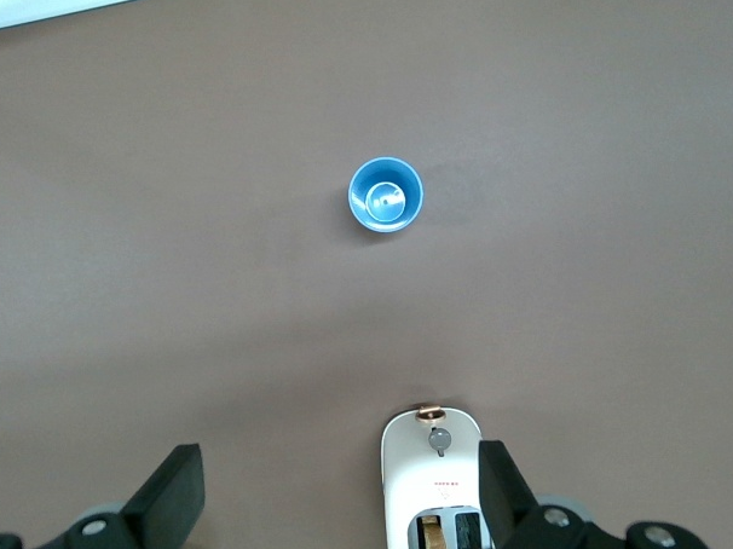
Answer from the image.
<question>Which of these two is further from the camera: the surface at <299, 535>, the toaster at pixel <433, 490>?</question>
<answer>the surface at <299, 535></answer>
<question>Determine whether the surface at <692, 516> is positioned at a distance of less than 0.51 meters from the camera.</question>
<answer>no</answer>
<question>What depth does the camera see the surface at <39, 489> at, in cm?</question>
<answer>about 68.6 centimeters</answer>
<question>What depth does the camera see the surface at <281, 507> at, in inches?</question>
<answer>about 26.3 inches</answer>
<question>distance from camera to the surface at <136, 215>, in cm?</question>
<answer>about 64.4 centimeters</answer>
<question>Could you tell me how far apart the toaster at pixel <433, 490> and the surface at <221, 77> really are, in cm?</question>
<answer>about 56.9 centimeters</answer>
